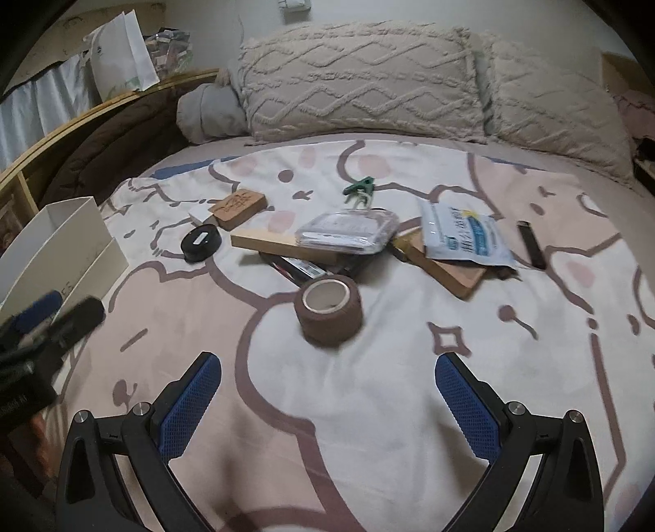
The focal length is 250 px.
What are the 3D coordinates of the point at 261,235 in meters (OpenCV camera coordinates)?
(-0.059, -0.040, 0.213)

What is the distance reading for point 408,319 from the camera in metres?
0.162

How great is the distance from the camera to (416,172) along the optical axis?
0.295 metres

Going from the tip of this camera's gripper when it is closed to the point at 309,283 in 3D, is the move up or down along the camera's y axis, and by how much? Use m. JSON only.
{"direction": "up", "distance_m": 0.035}

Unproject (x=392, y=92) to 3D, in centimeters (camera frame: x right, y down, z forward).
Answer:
(15.6, -47.2, 48.5)

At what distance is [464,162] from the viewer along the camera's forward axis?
0.950ft

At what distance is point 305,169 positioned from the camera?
1.097ft

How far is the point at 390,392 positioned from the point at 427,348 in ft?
0.121

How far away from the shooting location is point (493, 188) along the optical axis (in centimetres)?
27.0

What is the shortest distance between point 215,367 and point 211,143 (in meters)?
0.870

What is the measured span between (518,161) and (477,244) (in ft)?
1.471

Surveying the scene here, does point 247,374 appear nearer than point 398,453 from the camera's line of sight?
No

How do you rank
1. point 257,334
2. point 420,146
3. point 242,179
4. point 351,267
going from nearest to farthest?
point 257,334 → point 351,267 → point 420,146 → point 242,179

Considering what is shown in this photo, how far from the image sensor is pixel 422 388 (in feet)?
0.417

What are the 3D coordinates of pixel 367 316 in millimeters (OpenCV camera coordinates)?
(25, 24, 168)

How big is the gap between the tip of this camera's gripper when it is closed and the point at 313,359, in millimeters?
27

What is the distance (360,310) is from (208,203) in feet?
1.029

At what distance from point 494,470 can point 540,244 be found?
264mm

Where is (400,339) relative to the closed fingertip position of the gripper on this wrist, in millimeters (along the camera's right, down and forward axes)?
(44, 0, 23)

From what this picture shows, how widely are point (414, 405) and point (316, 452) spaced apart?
0.058m

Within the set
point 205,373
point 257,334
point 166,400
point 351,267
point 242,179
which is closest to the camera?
point 166,400

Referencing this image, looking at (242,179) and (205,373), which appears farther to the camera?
(242,179)

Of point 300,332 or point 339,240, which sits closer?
point 300,332

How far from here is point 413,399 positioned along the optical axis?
12.3 centimetres

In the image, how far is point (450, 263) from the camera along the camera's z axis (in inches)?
7.04

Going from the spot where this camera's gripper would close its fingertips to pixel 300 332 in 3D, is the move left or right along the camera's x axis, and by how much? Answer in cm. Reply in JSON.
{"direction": "left", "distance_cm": 2.1}

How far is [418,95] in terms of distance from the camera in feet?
1.563
